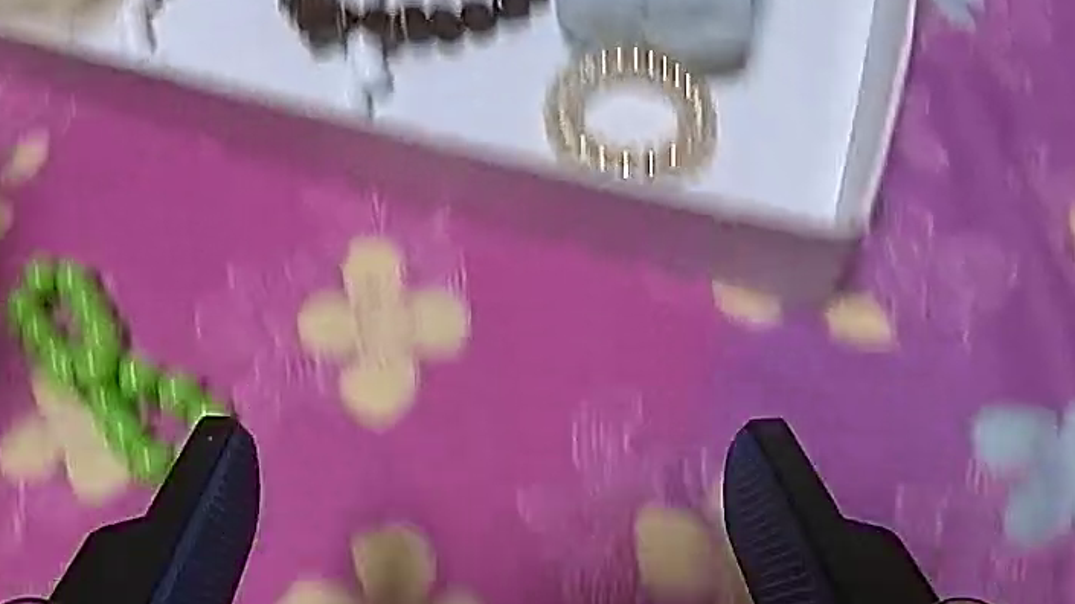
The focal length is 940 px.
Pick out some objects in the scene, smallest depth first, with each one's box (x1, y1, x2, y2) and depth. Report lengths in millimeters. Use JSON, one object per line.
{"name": "green bead bracelet", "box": [9, 258, 232, 484], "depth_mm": 207}
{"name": "gold bracelet", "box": [546, 44, 717, 182], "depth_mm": 218}

